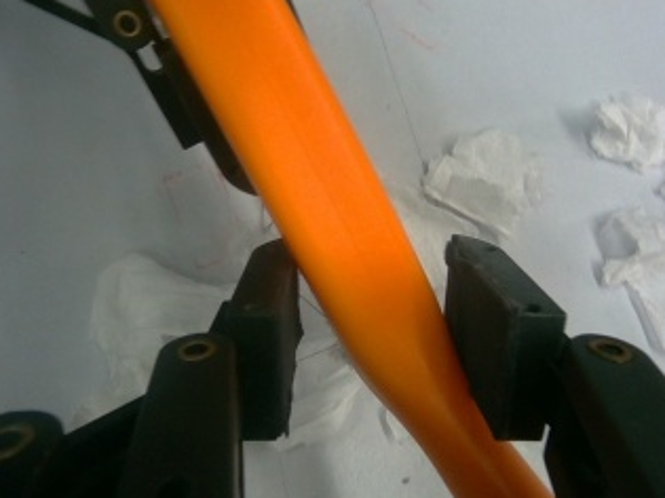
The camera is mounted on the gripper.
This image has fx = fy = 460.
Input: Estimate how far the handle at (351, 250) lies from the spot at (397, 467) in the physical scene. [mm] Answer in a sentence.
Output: Measured in 3D, the distance from the spot at (397, 467) to the handle at (351, 250) is 123 mm.
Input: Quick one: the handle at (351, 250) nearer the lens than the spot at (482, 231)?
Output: Yep
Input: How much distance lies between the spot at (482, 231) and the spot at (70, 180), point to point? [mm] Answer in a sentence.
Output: The distance from the spot at (482, 231) to the spot at (70, 180) is 176 mm.
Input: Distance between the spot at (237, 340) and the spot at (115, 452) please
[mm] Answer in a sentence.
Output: The distance from the spot at (237, 340) to the spot at (115, 452) is 22 mm.
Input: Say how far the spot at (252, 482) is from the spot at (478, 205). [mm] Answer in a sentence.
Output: The spot at (252, 482) and the spot at (478, 205) sit about 144 mm from each other.
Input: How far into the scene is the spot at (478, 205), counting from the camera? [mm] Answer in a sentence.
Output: The camera sees the spot at (478, 205) at a depth of 203 mm.
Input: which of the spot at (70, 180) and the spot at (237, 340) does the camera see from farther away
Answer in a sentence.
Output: Of the spot at (70, 180) and the spot at (237, 340), the more remote from the camera is the spot at (70, 180).
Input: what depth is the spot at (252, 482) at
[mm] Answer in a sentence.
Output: The spot at (252, 482) lies at roughly 164 mm from the camera.
